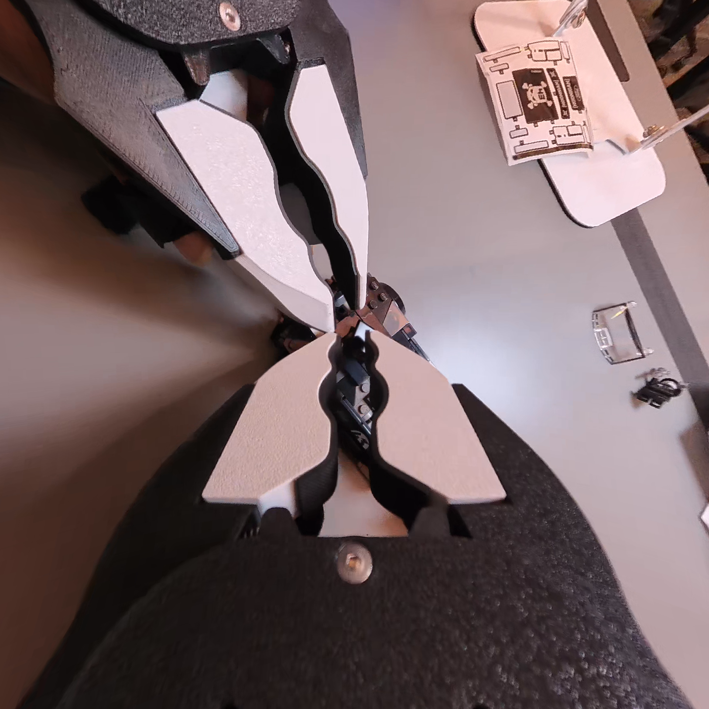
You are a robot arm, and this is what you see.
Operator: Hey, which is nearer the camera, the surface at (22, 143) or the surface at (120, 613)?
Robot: The surface at (120, 613)
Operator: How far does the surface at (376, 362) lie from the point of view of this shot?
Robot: 0.106 m
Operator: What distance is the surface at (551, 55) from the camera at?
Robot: 0.263 m
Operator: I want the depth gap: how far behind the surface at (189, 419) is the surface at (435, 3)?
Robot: 0.104 m
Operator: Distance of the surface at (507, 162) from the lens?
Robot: 0.252 m
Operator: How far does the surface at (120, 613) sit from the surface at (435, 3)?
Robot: 0.417 m
